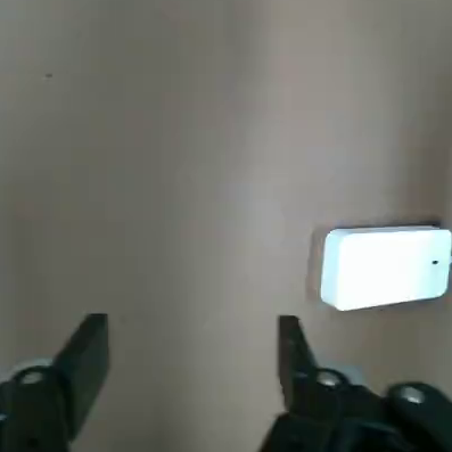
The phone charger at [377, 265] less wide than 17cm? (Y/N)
Y.
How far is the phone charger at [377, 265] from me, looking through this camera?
About 49.9cm.
